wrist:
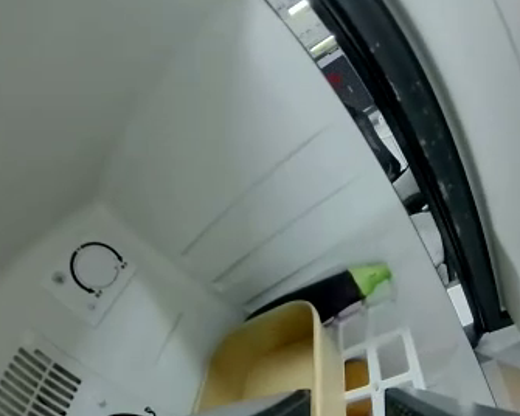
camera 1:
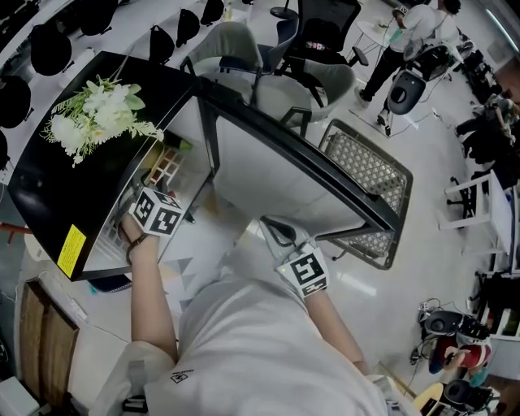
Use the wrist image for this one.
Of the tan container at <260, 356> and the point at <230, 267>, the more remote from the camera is the point at <230, 267>.
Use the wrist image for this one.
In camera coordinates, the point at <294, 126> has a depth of 6.4 inches.
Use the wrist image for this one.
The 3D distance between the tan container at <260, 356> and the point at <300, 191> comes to 5.8 inches.
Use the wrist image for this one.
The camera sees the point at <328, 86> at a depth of 5.8 inches.
